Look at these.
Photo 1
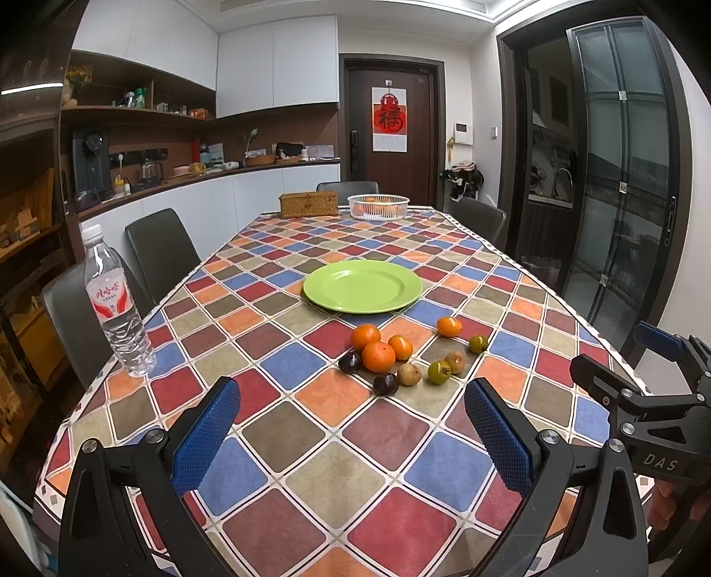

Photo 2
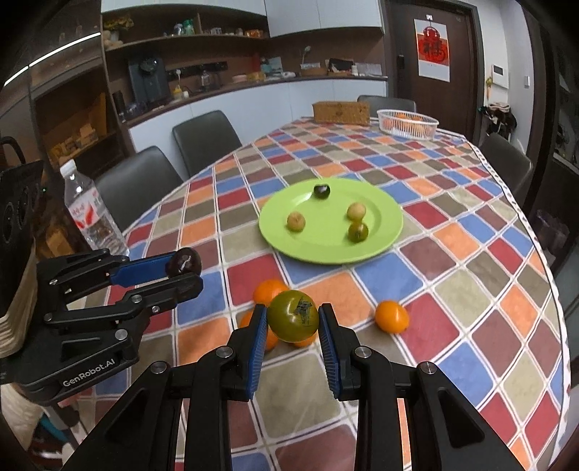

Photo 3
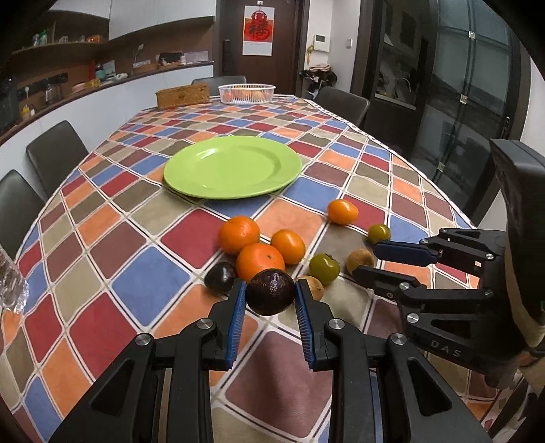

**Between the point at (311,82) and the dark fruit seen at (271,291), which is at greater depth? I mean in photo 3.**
point at (311,82)

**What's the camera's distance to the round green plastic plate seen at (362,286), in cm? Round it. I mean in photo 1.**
53

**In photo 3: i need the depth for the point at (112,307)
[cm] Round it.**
15

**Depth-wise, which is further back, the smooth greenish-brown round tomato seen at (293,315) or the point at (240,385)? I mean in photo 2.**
smooth greenish-brown round tomato seen at (293,315)

